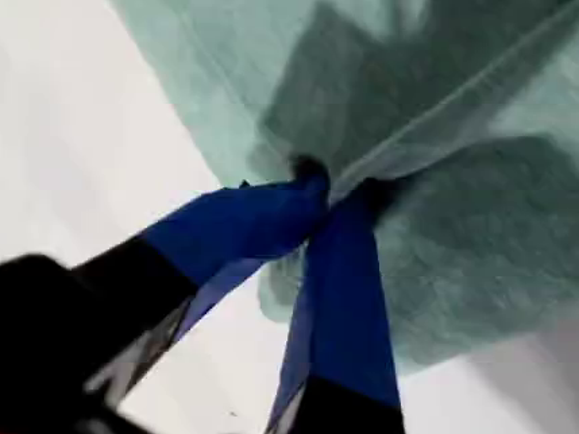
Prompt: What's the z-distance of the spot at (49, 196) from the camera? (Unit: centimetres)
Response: 24.9 cm

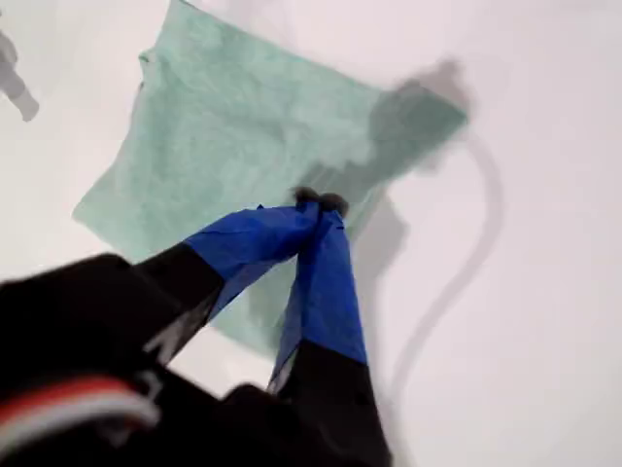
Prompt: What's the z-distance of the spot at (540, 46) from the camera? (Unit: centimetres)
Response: 23.0 cm

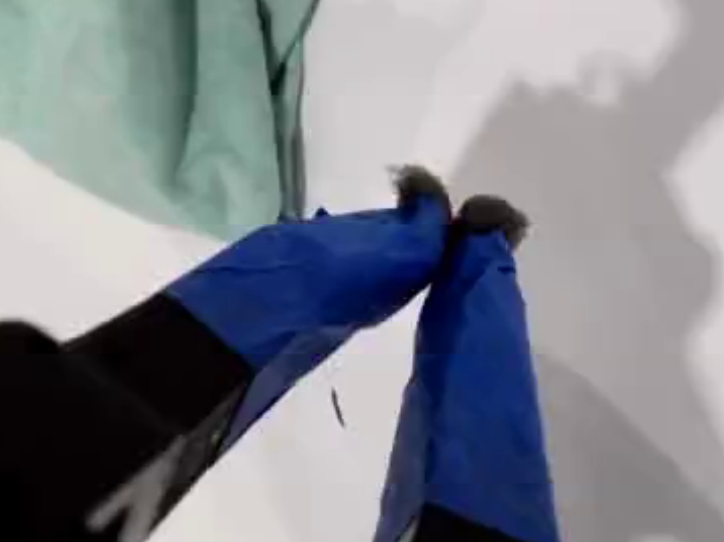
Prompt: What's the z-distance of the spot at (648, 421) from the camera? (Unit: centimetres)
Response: 26.1 cm

